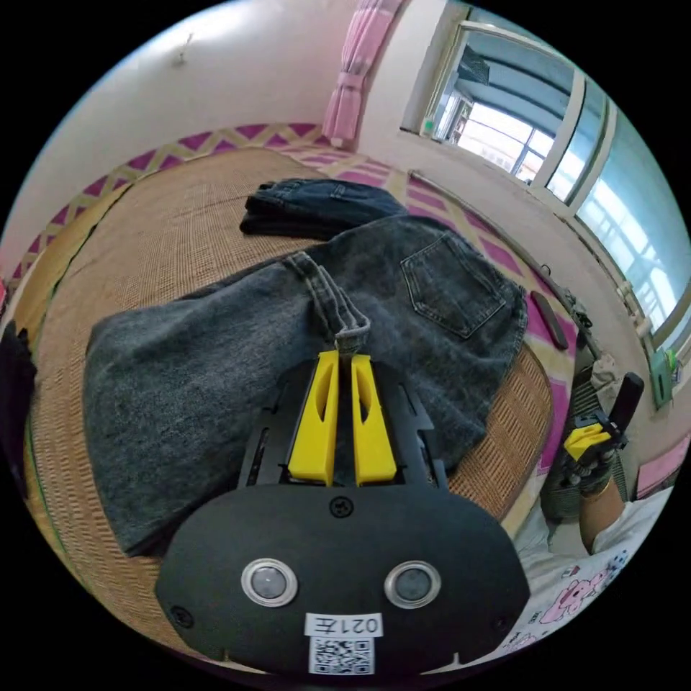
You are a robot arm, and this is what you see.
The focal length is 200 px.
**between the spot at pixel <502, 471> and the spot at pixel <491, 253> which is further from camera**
The spot at pixel <491, 253> is more distant.

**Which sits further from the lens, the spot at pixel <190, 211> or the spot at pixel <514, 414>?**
The spot at pixel <190, 211> is deeper.

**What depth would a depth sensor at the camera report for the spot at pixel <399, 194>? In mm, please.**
Approximately 637mm.

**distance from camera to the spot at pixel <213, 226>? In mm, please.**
That's 277mm.

